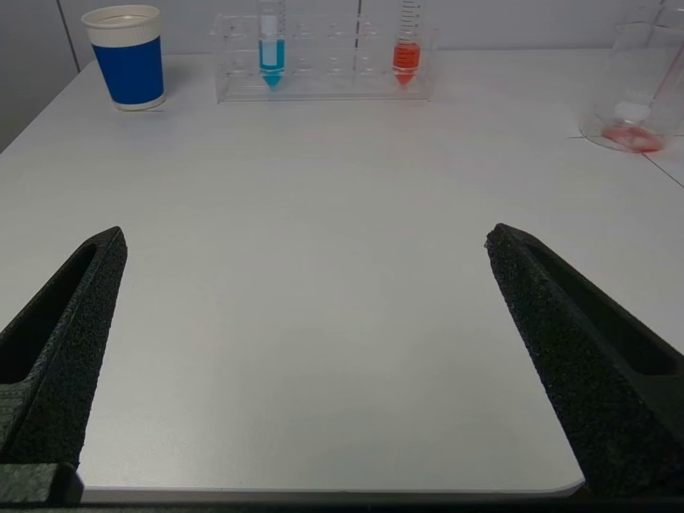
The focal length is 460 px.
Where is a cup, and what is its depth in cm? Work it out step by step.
Pixel: (124, 26)
Edges: (98, 60), (161, 56)
Apparent size = sqrt((161 - 98)^2 + (60 - 56)^2) = 63 px
Real size ≈ 6.4 cm
Distance from the camera = focal length * real size / apparent size = 460 * 6.4 / 63 = 46.7 cm
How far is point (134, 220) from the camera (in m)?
0.361
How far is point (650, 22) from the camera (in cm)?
39.0
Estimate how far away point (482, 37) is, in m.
0.631
